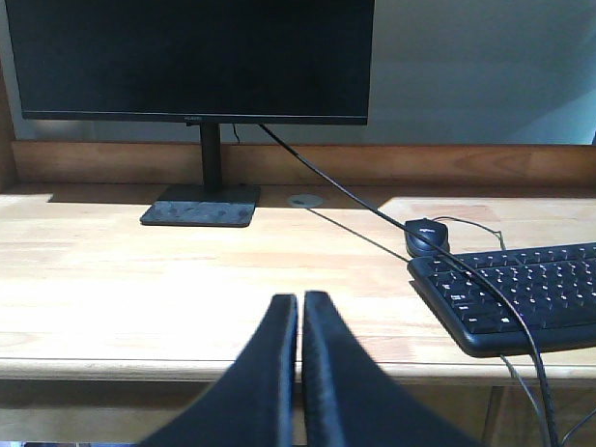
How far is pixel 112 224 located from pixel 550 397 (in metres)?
0.630

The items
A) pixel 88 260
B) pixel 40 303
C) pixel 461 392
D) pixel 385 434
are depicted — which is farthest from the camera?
pixel 88 260

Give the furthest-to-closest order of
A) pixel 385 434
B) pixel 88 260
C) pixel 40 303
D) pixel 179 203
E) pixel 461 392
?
pixel 179 203 > pixel 88 260 > pixel 40 303 > pixel 461 392 > pixel 385 434

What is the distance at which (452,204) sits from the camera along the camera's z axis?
86.7 cm

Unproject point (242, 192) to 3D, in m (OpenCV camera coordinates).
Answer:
(-0.101, -0.057, 0.880)

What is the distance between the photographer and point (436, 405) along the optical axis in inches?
19.20

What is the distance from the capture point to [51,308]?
54.8 cm

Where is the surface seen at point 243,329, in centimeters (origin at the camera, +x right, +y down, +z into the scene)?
(-5.7, 11.3, 51.6)

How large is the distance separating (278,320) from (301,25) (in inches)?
26.35

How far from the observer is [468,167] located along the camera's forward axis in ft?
3.083

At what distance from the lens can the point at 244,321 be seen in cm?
53.1

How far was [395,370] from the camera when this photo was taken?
468 mm

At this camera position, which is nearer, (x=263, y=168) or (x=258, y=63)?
(x=258, y=63)

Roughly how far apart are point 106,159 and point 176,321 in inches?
20.43

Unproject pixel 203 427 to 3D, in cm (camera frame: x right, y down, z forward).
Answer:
(-1.3, 2.7, 6.5)

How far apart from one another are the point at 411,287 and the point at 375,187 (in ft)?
1.206

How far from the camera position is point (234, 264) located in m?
0.650

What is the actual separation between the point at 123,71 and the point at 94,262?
0.290 m

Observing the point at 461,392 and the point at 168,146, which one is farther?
the point at 168,146

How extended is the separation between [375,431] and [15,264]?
27.20 inches

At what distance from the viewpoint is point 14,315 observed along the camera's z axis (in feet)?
1.755

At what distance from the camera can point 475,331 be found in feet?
1.590

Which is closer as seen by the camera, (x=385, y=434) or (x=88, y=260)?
(x=385, y=434)
